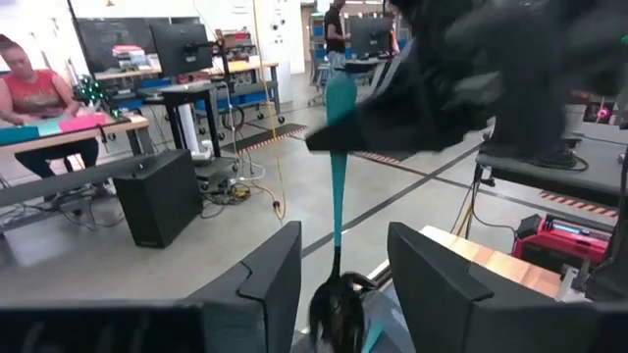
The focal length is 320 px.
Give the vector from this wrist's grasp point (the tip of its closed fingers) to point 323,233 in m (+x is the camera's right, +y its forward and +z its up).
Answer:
(0.038, 2.261, -0.386)

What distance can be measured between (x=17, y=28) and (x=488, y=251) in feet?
17.86

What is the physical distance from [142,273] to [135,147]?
4.122 ft

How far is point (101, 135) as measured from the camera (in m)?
2.25

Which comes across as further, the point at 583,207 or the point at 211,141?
the point at 211,141

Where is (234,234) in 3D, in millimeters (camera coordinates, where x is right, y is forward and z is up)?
(-633, 2427, -424)

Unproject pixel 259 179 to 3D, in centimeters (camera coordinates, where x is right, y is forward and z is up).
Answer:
(-59.7, 331.6, -0.5)

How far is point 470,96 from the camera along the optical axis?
15.5 centimetres

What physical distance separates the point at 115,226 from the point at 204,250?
94.6cm

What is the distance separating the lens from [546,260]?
1.55m

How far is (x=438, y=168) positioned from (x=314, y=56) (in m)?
4.13

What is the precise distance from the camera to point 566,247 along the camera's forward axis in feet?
4.85

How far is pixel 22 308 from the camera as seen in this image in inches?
1.37

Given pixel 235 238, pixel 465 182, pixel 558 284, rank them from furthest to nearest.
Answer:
pixel 465 182 → pixel 235 238 → pixel 558 284

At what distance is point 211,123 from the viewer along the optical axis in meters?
3.37

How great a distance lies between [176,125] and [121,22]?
2.83m

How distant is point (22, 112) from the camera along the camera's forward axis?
2.32m

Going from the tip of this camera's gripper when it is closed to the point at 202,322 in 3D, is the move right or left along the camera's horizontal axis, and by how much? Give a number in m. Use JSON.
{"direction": "left", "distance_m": 0.023}

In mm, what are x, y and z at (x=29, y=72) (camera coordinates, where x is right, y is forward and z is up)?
(-2041, 2237, 765)

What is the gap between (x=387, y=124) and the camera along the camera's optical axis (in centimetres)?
19.4

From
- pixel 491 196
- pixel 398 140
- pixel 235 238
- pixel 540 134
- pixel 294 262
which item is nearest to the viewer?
pixel 294 262

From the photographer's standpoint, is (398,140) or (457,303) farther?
(398,140)

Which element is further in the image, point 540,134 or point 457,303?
point 540,134

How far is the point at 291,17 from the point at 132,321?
678.3cm

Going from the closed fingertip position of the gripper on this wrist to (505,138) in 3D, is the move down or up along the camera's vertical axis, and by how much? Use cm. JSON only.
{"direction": "up", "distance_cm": 3.6}

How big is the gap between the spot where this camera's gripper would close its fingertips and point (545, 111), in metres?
0.09

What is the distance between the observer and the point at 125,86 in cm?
279.9
